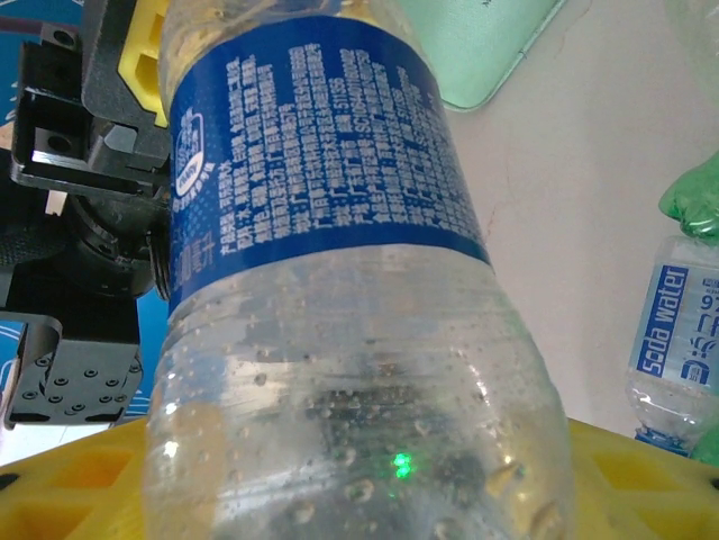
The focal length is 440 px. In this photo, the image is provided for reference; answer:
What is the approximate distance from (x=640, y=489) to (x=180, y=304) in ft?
0.236

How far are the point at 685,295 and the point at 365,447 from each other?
0.318m

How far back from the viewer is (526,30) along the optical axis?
0.451 metres

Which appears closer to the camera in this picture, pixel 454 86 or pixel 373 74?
pixel 373 74

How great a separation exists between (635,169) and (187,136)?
1.340 feet

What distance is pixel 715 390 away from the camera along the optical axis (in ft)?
0.898

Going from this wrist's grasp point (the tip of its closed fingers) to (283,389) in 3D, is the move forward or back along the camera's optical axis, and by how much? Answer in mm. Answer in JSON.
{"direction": "back", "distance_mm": 41}

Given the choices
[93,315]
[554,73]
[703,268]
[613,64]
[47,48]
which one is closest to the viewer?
[47,48]

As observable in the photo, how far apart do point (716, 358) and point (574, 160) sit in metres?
0.219

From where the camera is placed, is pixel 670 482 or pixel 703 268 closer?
pixel 670 482

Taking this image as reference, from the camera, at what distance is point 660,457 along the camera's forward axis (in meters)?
0.070

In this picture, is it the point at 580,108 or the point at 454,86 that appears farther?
the point at 454,86

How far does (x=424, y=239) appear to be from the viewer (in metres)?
0.061

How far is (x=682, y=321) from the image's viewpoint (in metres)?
0.285

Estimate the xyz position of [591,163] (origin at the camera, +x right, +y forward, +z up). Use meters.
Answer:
(0.217, 0.406, 0.098)

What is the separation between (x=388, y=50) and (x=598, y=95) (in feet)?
1.381

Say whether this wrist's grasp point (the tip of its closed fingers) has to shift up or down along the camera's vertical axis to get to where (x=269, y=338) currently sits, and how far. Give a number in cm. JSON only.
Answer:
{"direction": "up", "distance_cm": 2.5}

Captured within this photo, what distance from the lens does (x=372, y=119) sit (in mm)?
65

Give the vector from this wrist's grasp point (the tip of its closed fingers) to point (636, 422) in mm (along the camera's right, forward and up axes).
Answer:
(222, 256, -88)

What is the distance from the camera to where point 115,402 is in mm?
245

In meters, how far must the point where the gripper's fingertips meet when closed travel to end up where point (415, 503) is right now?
0.047

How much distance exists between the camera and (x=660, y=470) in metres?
0.067

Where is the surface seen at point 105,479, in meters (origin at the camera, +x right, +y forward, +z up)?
(-0.041, 0.071, -0.034)

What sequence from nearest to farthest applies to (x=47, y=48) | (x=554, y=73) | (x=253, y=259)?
1. (x=253, y=259)
2. (x=47, y=48)
3. (x=554, y=73)

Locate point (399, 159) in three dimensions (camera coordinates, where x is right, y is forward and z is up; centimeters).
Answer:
(0.6, 6.5, 1.6)

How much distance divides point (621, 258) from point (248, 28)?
390mm

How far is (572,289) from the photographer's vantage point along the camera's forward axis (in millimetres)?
407
